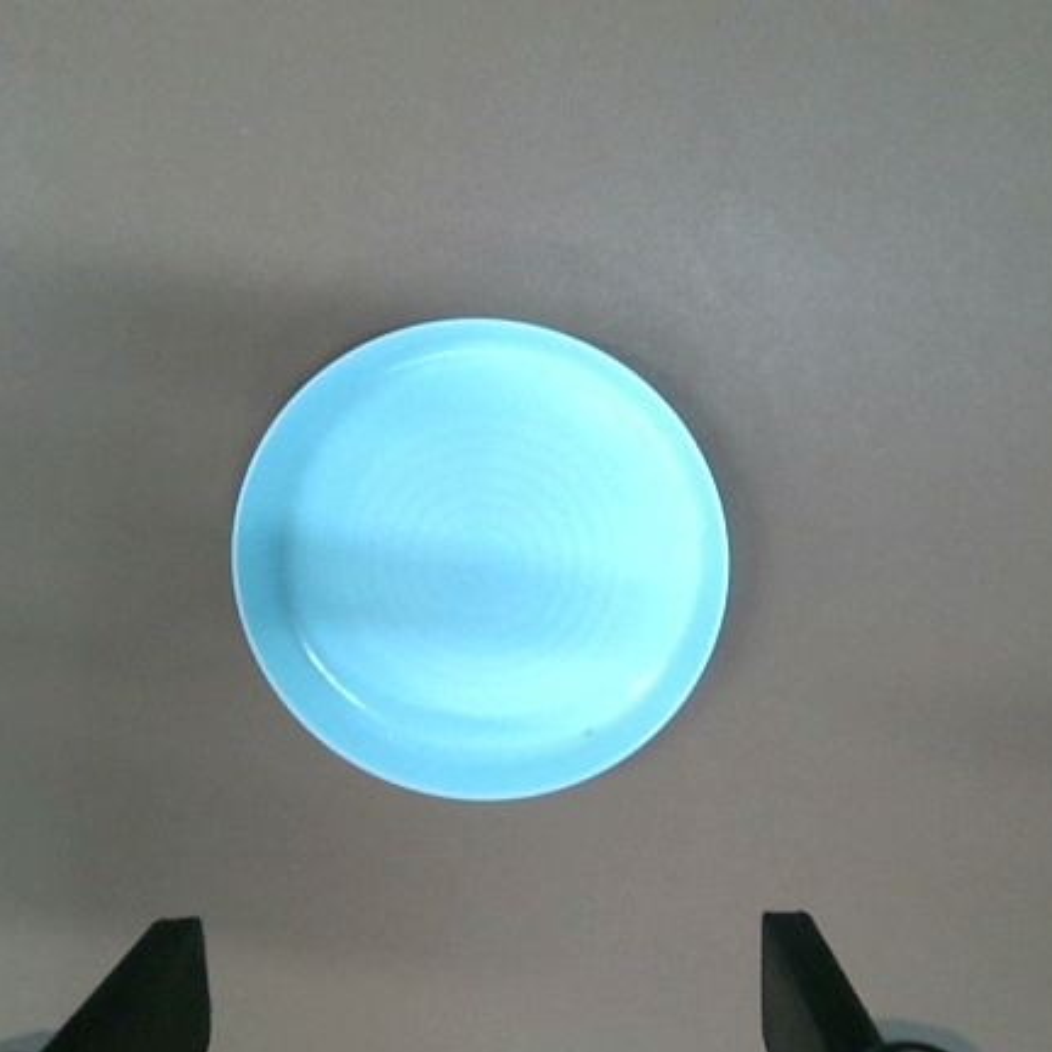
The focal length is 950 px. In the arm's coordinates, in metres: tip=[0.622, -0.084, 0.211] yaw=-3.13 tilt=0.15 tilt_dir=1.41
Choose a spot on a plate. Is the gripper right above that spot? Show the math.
Plate: pixel (483, 558)
Spot straight below the gripper: (528, 594)
Gap right in the picture ≈ -0.018 m
Gap up in the picture ≈ 0.014 m
Picture right, in the arm's axes = (cos(yaw), sin(yaw)) = (cos(-3.13), sin(-3.13)) = (-1.000, -0.012)
Picture up, in the arm's axes = (-sin(yaw), cos(yaw)) = (0.012, -1.000)
Move = gap right × picture right + gap up × picture up = -0.018 × (-1.000, -0.012) + 0.014 × (0.012, -1.000) = (0.018, -0.014) m
Target = tip + move = (0.622, -0.084) + (0.018, -0.014) = (0.640, -0.098) m
Distance to move = √(0.018² + (-0.014)²) = 0.023 m
Lined up (within 0.02 m)? 0.023 ≥ 0.02, so no
